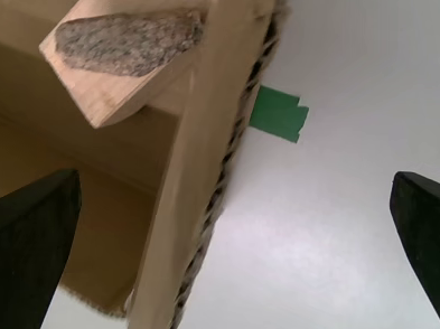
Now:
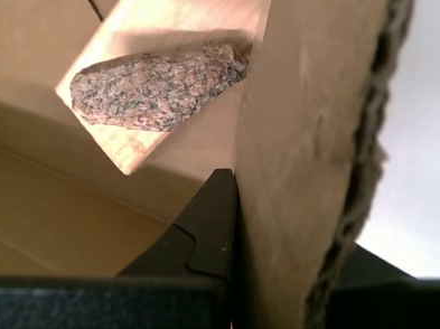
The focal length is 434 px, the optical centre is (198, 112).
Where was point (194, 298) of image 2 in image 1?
on the gripper
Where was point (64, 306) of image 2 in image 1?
on the gripper
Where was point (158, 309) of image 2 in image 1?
on the gripper
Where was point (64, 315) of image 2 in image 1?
on the gripper
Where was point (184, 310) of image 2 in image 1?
on the gripper
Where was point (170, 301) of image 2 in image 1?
on the gripper
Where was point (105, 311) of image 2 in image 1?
on the gripper
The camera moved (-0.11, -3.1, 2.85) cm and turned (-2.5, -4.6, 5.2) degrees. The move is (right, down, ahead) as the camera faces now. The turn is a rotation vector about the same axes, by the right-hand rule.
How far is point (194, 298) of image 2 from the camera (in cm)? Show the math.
In image 1: it moves with the camera, so can't triangulate
Depth by eye ≈ 3.4 cm
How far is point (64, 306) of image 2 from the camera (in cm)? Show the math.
In image 1: it moves with the camera, so can't triangulate
Depth by eye ≈ 3.4 cm
